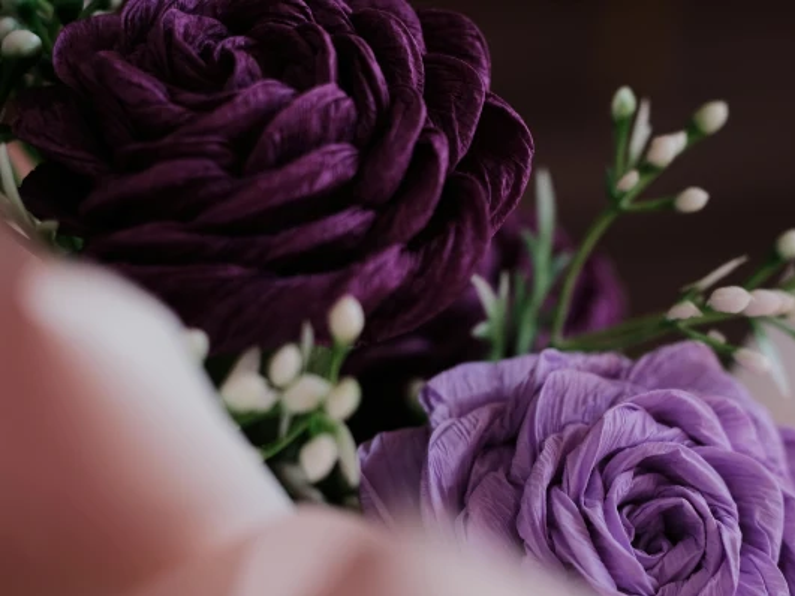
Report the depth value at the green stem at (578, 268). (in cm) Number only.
26.6
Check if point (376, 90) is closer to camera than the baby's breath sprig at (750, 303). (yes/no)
yes
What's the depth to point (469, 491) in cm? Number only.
22.3
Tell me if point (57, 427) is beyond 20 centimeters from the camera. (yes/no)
no
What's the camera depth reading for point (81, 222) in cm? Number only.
21.4
